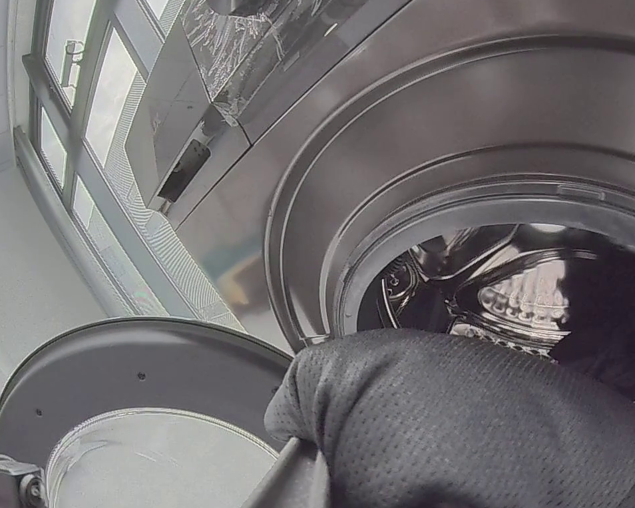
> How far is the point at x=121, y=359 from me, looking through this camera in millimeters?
The estimated depth of the point at x=121, y=359 from the camera is 294 mm.
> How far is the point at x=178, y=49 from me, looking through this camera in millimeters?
The estimated depth of the point at x=178, y=49 from the camera is 227 mm.
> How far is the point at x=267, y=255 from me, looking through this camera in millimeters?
The estimated depth of the point at x=267, y=255 from the camera is 299 mm.
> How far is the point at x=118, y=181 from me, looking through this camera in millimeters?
The estimated depth of the point at x=118, y=181 from the camera is 2310 mm.
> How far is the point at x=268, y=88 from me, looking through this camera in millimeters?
The estimated depth of the point at x=268, y=88 from the camera is 194 mm.
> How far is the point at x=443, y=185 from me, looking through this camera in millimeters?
The estimated depth of the point at x=443, y=185 from the camera is 178 mm.
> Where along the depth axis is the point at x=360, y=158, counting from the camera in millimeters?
The point at x=360, y=158 lies at roughly 200 mm from the camera.
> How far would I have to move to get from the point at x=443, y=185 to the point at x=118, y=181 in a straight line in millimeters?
The Euclidean distance from the point at x=443, y=185 to the point at x=118, y=181 measures 2662 mm.
